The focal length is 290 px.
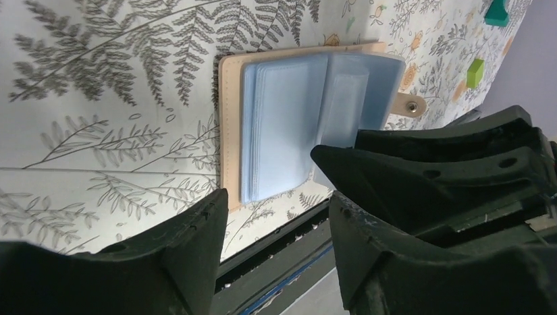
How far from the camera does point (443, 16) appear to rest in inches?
12.08

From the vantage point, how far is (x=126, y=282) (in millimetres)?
53

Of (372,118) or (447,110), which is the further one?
(447,110)

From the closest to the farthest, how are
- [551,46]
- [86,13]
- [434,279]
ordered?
[434,279], [86,13], [551,46]

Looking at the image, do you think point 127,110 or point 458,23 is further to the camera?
point 458,23

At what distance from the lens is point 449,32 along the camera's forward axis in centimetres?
33.7

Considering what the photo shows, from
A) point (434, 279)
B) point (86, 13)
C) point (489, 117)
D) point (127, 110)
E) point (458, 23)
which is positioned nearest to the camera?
point (434, 279)

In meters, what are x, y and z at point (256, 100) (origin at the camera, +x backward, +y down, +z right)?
(-0.166, -0.033, -0.013)

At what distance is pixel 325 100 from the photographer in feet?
0.665

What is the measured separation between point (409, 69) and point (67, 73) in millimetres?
301

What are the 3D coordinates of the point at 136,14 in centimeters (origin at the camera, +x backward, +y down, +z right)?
(-11.3, -5.6, -5.6)

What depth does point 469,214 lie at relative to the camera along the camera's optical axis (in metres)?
0.145

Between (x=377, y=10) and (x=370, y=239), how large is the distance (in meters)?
0.201

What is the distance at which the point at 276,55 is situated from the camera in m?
0.170

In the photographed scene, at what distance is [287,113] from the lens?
0.616ft

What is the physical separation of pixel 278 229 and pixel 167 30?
19.4cm

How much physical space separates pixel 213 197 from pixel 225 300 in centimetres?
16.7

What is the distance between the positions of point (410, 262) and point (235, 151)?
0.138m

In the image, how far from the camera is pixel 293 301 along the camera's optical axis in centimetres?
36.7

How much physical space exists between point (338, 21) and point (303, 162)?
0.341 feet

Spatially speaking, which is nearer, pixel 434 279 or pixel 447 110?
pixel 434 279

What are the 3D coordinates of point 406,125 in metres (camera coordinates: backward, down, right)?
(-0.374, -0.041, 0.167)

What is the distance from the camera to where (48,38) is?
0.325 feet
